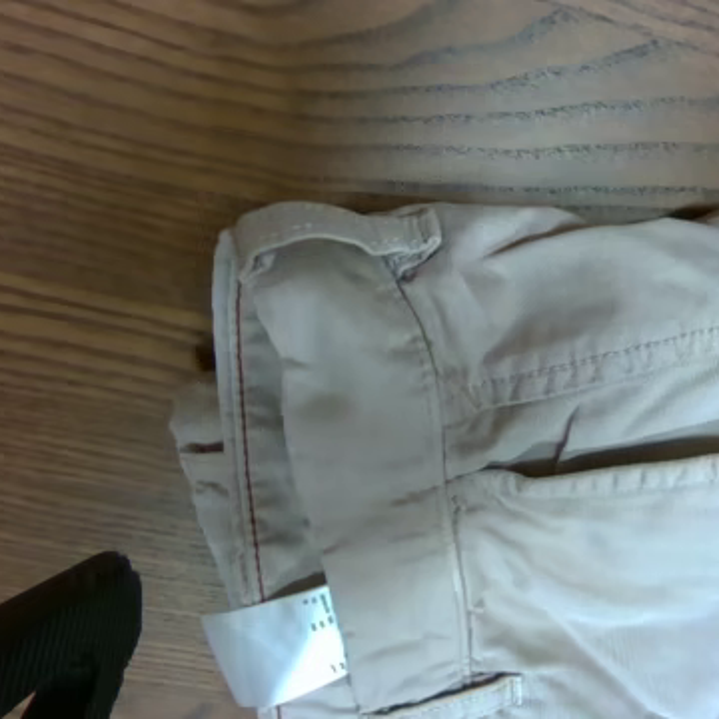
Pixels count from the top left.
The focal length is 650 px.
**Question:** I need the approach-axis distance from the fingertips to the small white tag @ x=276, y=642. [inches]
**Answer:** 3 in

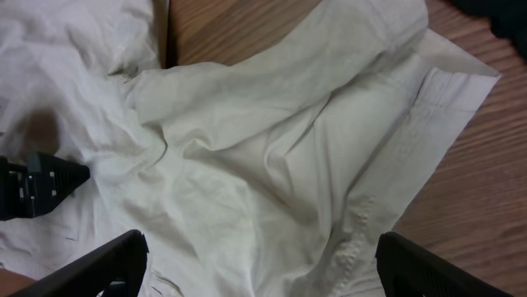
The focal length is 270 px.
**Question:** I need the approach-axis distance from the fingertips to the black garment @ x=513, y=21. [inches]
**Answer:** 6 in

